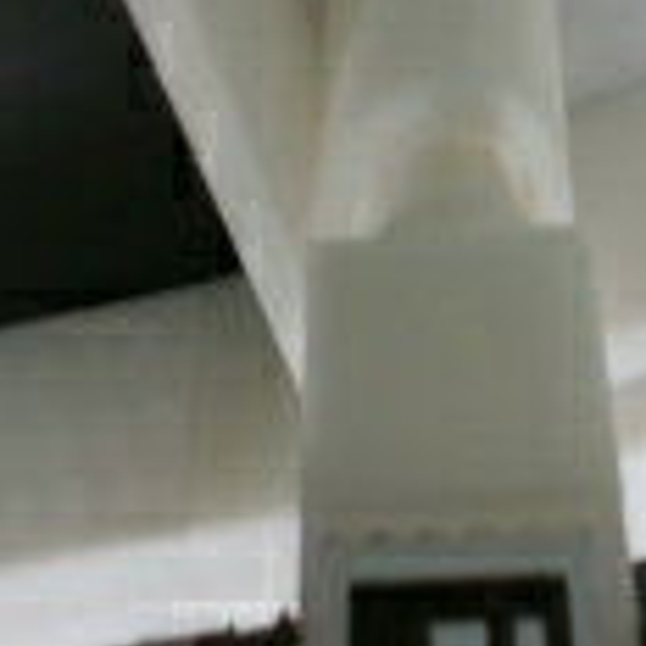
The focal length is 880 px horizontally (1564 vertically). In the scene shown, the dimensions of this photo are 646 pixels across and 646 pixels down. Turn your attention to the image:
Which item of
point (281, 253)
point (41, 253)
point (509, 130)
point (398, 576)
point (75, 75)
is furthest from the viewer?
point (41, 253)

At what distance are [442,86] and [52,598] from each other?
0.101m

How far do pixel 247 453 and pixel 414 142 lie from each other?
66 mm

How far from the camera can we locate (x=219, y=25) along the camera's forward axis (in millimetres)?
106

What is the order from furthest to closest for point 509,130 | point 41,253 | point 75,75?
1. point 41,253
2. point 75,75
3. point 509,130

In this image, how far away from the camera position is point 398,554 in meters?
0.075

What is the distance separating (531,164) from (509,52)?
0.035ft

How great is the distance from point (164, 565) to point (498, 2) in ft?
0.275

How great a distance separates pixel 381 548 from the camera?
7.5 centimetres

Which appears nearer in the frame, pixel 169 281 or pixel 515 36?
pixel 515 36

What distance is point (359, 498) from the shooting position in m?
0.077

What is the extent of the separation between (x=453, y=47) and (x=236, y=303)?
0.075m

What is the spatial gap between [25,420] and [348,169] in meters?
0.088

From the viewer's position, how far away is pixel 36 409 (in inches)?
6.81

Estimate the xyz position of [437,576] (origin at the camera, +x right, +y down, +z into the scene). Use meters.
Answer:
(0.010, 0.012, 0.074)

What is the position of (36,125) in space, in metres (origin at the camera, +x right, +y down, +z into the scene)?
(-0.048, -0.019, 0.154)

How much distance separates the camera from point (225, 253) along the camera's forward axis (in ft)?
0.549

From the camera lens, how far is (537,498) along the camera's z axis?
2.94 inches

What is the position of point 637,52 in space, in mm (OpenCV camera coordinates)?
(49, -24, 133)

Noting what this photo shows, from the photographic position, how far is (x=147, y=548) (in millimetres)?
157

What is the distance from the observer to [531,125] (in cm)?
9.8

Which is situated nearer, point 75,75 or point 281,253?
point 281,253

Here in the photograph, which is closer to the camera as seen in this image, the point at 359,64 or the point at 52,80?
the point at 359,64
